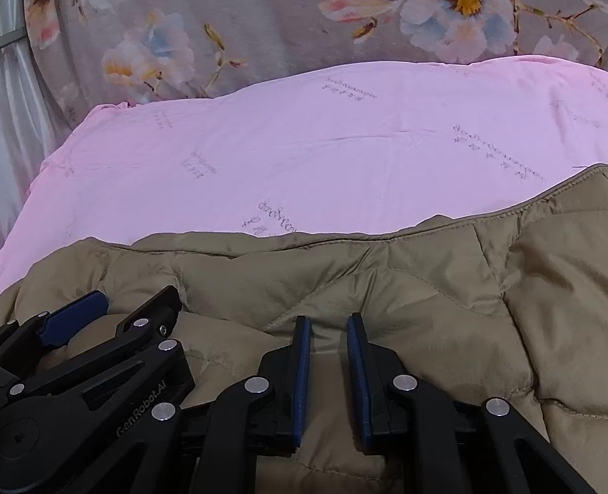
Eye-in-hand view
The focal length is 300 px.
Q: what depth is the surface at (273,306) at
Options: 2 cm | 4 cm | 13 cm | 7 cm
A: 13 cm
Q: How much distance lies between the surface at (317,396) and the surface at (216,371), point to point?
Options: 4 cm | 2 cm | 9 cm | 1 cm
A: 4 cm
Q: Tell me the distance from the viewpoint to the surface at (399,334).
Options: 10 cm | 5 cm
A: 10 cm
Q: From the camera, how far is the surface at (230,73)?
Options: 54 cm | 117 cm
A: 54 cm
